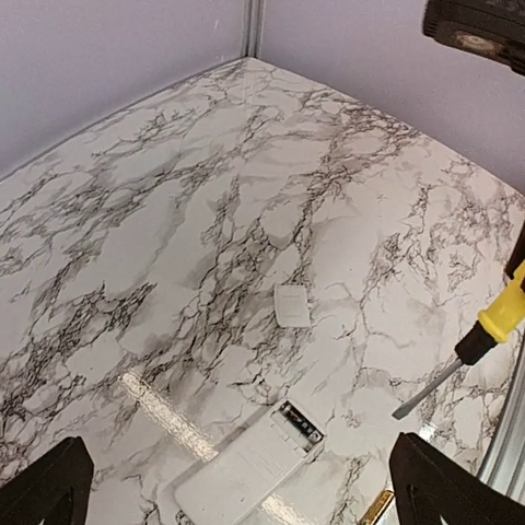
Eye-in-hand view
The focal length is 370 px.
Question: How far is the coppery-gold battery at <373, 510> laterally from where the fingertips are?
Options: 0.11 m to the left | 0.11 m to the right
Answer: 0.11 m to the right

Question: how much to move the arm left or right and up or down so it lines up with the white remote control at <241, 481>
Options: 0.00 m to the right, 0.17 m up | 0.00 m to the right, 0.17 m down
Answer: 0.00 m to the right, 0.17 m down

Question: Calculate the tool-frame translation, excluding approach, that aligns the gripper with the yellow-handled screwdriver at <497, 322>.
Options: 0.11 m to the left, 0.01 m up | 0.11 m to the right, 0.01 m up
Answer: 0.11 m to the right, 0.01 m up

Question: How far to the side of the end effector does the dark battery at <301, 424> lie?
Options: 0.05 m to the right | 0.05 m to the left
Answer: 0.05 m to the right

Question: Looking at this wrist-camera photo, should the end effector go up or down to be pointed right at the coppery-gold battery at <373, 510>?
Options: down | up
Answer: down

Question: what's the forward distance to the yellow-handled screwdriver at <497, 322> from the fingertips along the gripper's axis
Options: 0.05 m | 0.07 m | 0.03 m | 0.10 m
Answer: 0.05 m

